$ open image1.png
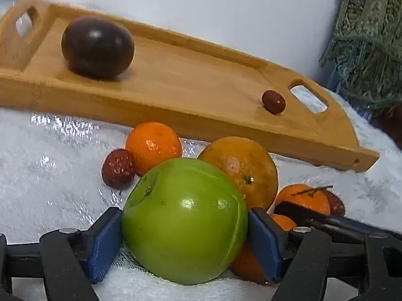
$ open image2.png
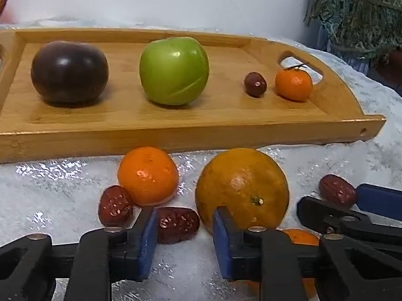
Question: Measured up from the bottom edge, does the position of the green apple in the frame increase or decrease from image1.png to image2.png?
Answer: increase

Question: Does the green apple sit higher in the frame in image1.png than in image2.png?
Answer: no

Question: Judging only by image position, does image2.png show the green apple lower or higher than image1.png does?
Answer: higher

